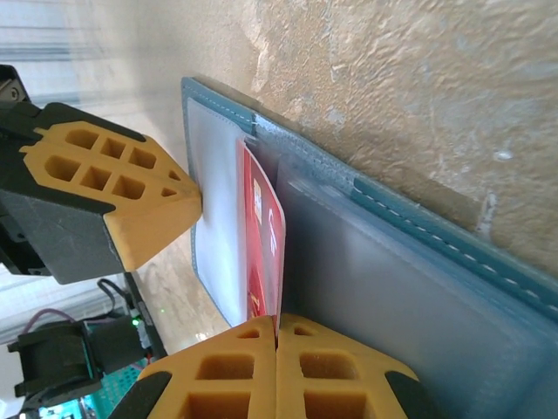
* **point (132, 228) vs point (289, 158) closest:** point (289, 158)
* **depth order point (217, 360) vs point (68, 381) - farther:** point (68, 381)
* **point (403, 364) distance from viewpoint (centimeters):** 7
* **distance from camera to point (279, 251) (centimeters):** 8
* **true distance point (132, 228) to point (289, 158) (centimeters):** 7
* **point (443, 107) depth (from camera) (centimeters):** 6
